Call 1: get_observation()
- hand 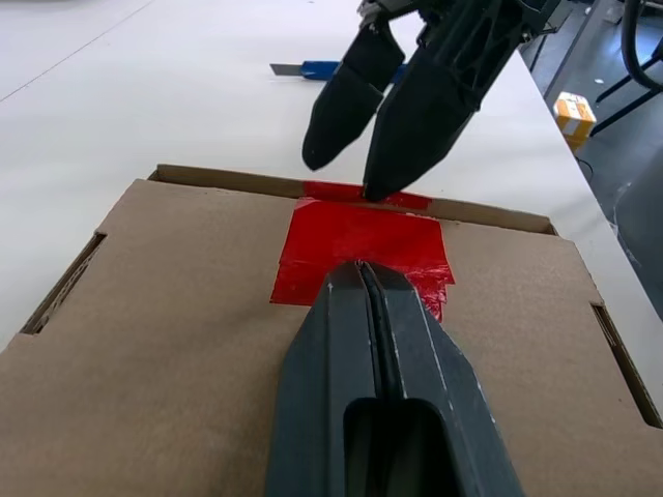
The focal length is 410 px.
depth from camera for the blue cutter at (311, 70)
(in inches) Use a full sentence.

Seen from the camera, the blue cutter at (311, 70) lies at a depth of 14.8 inches.

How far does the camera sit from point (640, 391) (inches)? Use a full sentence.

The distance from the camera to point (640, 391) comes out to 3.6 inches.

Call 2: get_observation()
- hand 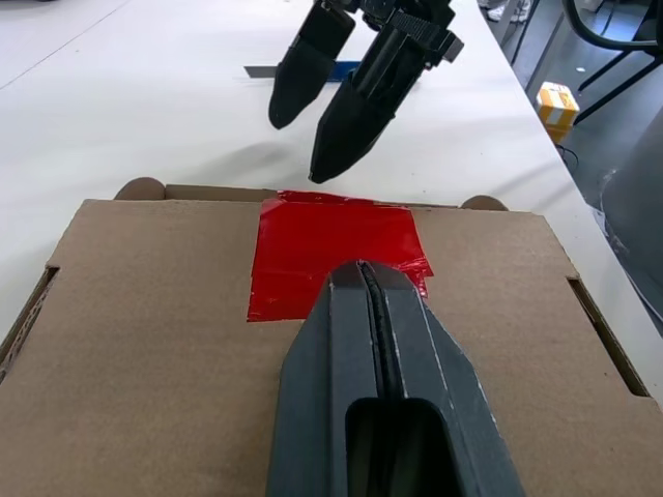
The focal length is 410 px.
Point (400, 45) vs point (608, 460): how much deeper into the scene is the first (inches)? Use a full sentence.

The distance from the camera to point (400, 45) exceeds that to point (608, 460) by 3.3 inches.

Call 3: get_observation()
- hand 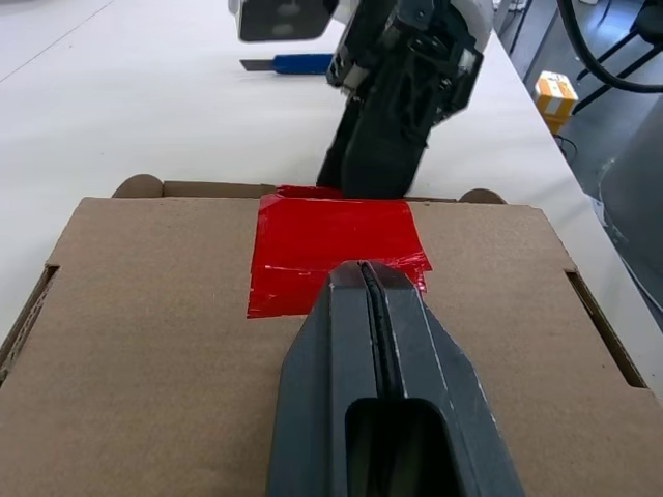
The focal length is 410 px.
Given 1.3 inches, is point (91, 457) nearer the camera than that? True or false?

false

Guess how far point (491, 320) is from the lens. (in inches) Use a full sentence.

The picture puts point (491, 320) at a depth of 4.2 inches.

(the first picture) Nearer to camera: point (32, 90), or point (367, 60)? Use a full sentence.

Between point (32, 90) and point (367, 60), the one closer to the camera is point (367, 60).

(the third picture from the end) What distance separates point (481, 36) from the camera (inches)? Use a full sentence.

The camera sees point (481, 36) at a depth of 4.6 inches.

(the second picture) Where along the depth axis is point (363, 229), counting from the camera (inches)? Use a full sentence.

The distance from the camera to point (363, 229) comes out to 4.9 inches.

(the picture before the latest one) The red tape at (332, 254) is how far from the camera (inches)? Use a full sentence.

The distance from the camera to the red tape at (332, 254) is 4.6 inches.

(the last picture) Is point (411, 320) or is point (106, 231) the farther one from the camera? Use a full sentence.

Between point (411, 320) and point (106, 231), the greater distance from the camera belongs to point (106, 231).

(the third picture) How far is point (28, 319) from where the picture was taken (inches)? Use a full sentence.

The distance from the camera to point (28, 319) comes out to 3.9 inches.

